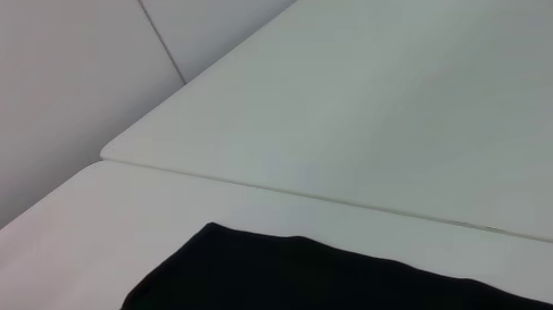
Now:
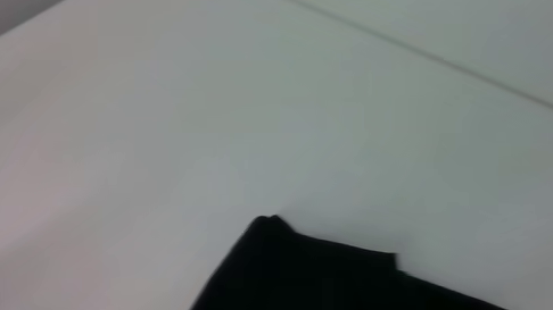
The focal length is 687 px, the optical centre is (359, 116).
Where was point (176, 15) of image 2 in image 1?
[109, 208]
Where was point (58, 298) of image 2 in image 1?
out of view
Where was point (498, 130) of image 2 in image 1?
[344, 233]
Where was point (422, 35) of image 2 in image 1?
[293, 182]
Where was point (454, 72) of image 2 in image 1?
[315, 201]
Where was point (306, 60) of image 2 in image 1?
[209, 218]
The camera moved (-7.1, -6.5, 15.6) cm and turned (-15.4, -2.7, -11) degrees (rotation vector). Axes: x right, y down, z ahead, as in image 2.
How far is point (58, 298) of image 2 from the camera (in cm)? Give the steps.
Same point in image 1: out of view, so can't triangulate
Estimated depth ≈ 37.7 cm
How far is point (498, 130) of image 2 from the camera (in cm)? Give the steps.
Same point in image 1: (344, 233)
Lens distortion: small
With the camera's turn undone = (344, 233) rotated by (15.4, 2.7, 11) degrees = (372, 46)
Parallax in x = 372 - 498 = -126 px
Pixels from centre = 372 - 359 = 13 px
Depth = (focal length * move right - pixels from centre * move ahead) / parallax = (687 * (-7.1) - 13 * 15.6) / (-126) = (-4877.7 - 202.8) / (-126) = -5080.5 / (-126) = 40.3 cm
